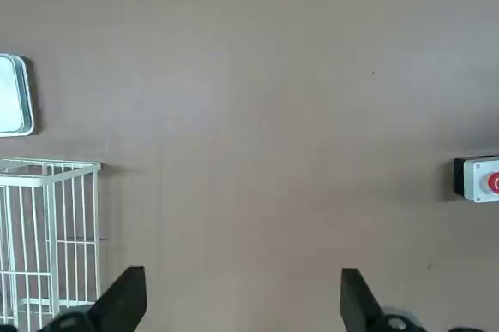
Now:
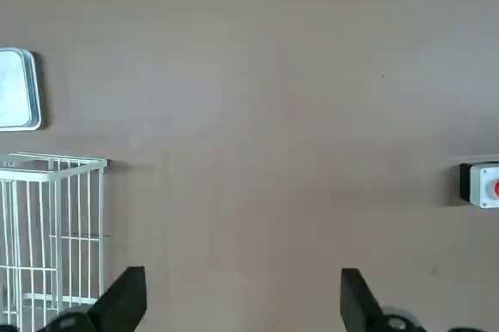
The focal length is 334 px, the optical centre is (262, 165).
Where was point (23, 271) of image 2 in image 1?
[18, 276]
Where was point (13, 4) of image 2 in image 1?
[2, 10]
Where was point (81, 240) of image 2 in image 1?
[76, 243]
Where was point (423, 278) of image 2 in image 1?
[419, 274]
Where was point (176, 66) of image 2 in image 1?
[166, 68]
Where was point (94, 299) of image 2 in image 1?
[92, 302]
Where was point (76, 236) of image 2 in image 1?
[72, 240]
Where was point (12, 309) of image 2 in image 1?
[9, 314]
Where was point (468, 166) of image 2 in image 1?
[462, 161]
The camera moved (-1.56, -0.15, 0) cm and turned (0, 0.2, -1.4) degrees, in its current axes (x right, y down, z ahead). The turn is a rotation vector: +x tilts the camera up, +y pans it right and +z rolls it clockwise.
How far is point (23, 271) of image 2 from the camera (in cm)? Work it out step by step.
Match in image 1: (18, 276)
Lens distortion: small
Corrected for the turn = (18, 276) rotated by (0, -0.2, 1.4) degrees = (14, 270)
Shift in x = 14 - 23 = -9 px, too small to triangulate
Depth ≈ 67.9 cm
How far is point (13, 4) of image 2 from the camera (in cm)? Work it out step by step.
Match in image 1: (2, 10)
Lens distortion: small
Corrected for the turn = (2, 10) rotated by (0, -0.2, 1.4) degrees = (4, 3)
Shift in x = 4 - 13 = -9 px, too small to triangulate
Depth ≈ 61.2 cm
